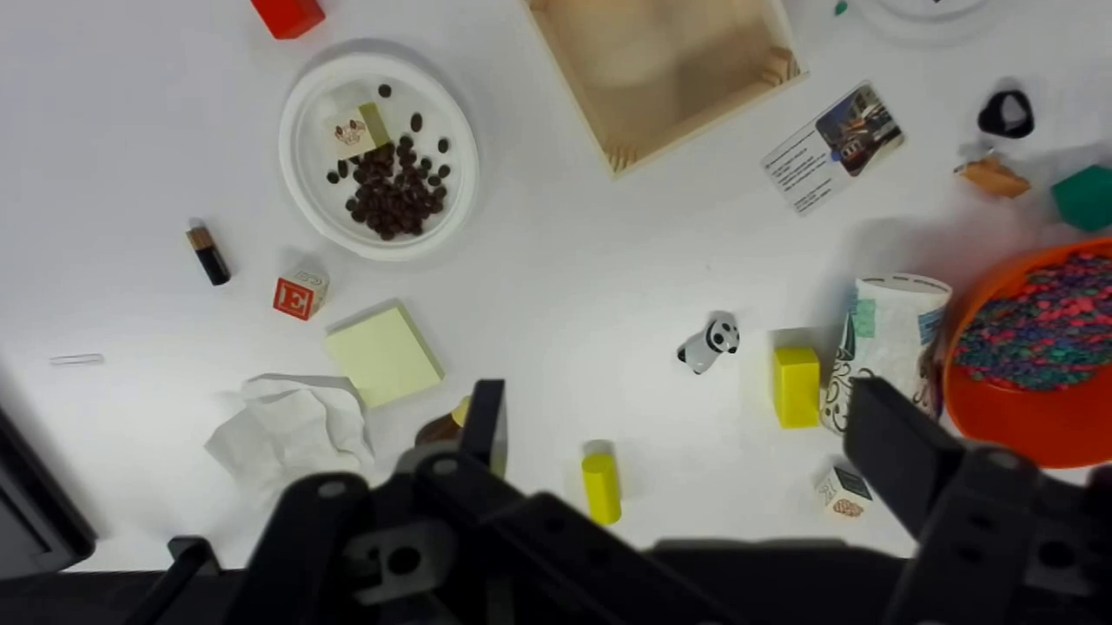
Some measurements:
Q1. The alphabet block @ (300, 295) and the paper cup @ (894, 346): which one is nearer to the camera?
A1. paper cup

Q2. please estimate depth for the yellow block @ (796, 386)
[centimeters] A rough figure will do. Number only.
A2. 50

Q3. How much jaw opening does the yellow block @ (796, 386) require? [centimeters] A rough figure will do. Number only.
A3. 3

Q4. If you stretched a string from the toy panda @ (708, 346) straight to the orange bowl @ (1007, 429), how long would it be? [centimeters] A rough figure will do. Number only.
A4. 22

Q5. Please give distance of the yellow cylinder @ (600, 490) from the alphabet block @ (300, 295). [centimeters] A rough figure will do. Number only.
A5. 30

